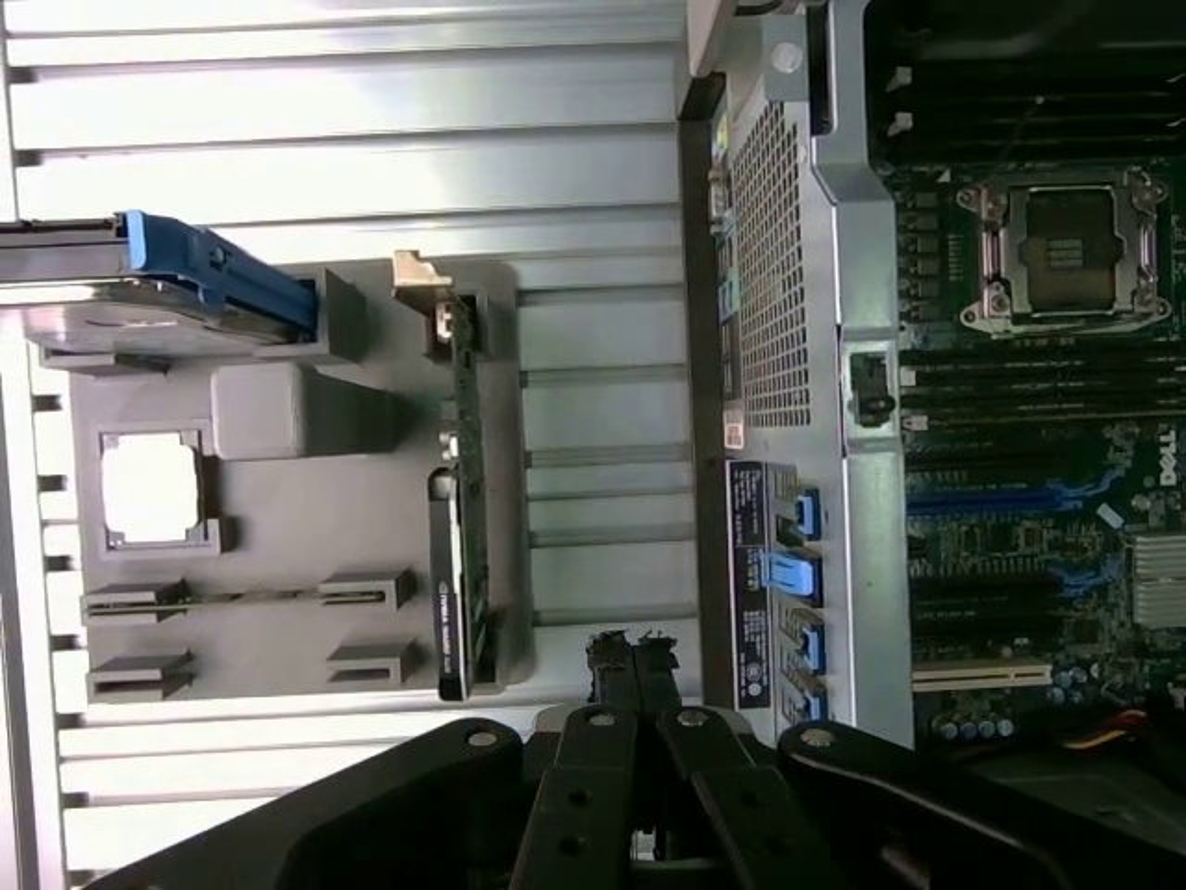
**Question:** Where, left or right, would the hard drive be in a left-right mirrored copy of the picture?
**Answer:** right

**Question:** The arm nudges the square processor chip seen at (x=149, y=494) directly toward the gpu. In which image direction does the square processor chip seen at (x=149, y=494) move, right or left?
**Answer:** right

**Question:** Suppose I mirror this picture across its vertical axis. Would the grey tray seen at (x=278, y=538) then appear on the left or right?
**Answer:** right

